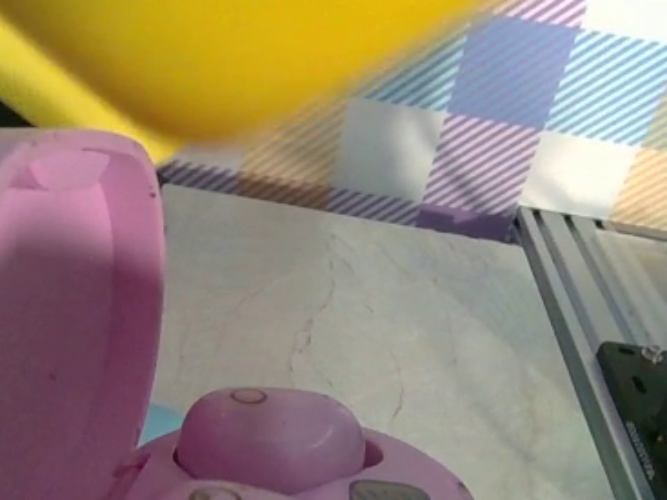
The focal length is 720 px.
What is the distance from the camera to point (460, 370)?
456 millimetres

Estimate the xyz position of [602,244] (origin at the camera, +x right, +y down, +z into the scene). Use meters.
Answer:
(0.237, -0.004, 0.653)

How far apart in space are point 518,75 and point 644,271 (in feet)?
0.65

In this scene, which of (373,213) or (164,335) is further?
(373,213)

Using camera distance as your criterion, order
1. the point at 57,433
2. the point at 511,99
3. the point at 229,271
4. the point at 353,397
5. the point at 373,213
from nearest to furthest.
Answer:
the point at 57,433 < the point at 353,397 < the point at 229,271 < the point at 511,99 < the point at 373,213

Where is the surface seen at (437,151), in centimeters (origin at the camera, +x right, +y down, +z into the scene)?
(9.3, -8.9, 66.9)

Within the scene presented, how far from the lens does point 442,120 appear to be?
2.147ft

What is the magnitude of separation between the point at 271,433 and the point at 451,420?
35.3 centimetres

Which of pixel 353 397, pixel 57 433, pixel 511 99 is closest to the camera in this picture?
pixel 57 433

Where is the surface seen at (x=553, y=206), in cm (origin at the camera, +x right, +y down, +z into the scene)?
(20.5, -4.0, 69.2)

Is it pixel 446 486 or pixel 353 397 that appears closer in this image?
pixel 446 486

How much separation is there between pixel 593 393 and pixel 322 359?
0.576ft

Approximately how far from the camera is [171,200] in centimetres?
57.8

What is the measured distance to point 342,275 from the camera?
52.7 cm

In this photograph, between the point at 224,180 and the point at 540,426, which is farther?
the point at 224,180

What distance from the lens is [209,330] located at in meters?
0.44

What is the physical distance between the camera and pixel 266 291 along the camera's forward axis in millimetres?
489

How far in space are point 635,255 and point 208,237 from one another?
37.4 cm

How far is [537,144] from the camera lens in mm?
663

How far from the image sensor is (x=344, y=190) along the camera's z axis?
0.69m

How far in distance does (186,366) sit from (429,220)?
14.01 inches

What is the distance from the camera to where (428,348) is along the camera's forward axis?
1.538 feet

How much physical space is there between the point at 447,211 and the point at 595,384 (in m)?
0.27
